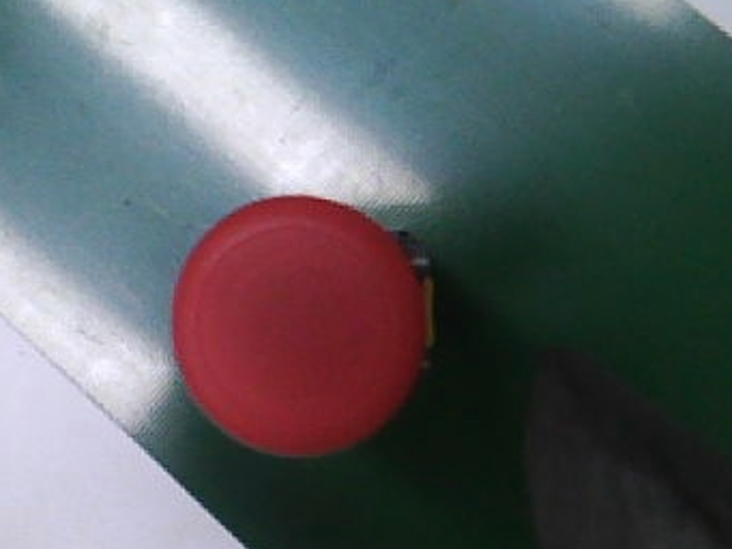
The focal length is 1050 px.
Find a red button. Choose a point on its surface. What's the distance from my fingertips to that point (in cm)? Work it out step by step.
Where the fingertips would meet: at (252, 442), depth ≈ 11.7 cm
Red button: at (297, 314), depth ≈ 13.4 cm
Ahead = object depth - fingertip depth = 13.4 - 11.7 = 1.7 cm
Right of the fingertips ≈ 0.6 cm
Down from the fingertips ≈ -1.2 cm
Distance = sqrt(ahead^2 + right^2 + down^2) = sqrt(1.7^2 + 0.6^2 + (-1.2)^2) = 2.2 cm
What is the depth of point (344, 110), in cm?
21.0
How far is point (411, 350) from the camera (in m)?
0.134
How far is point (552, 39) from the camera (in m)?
0.205
